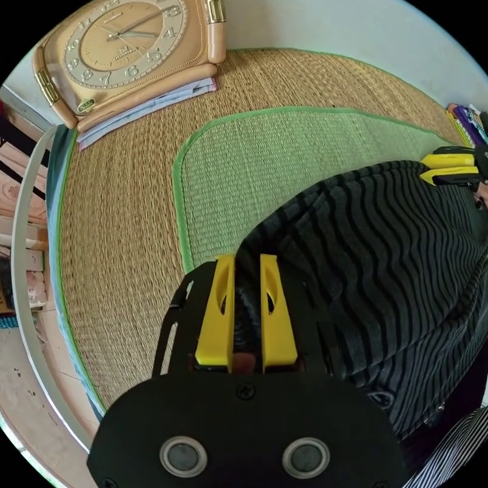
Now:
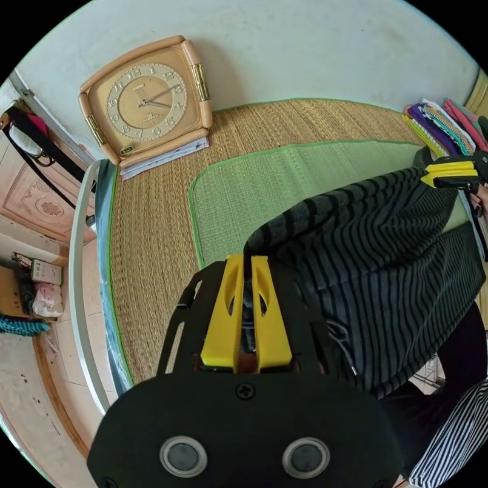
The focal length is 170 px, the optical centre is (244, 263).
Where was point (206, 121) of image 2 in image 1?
[215, 53]
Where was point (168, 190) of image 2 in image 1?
[140, 161]
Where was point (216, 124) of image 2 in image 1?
[229, 63]
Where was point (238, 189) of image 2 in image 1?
[271, 166]
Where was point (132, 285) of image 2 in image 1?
[93, 328]
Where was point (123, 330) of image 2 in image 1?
[97, 382]
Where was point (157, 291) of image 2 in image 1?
[129, 346]
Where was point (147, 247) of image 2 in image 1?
[105, 268]
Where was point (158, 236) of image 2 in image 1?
[121, 250]
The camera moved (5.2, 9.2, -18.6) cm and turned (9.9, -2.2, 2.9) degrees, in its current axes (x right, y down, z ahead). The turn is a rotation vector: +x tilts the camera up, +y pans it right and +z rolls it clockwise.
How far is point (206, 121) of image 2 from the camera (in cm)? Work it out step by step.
Same point in image 1: (215, 53)
Lens distortion: too large to triangulate
Estimated depth ~ 39.8 cm
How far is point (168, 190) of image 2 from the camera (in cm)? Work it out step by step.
Same point in image 1: (140, 161)
Lens distortion: too large to triangulate
Estimated depth ~ 42.0 cm
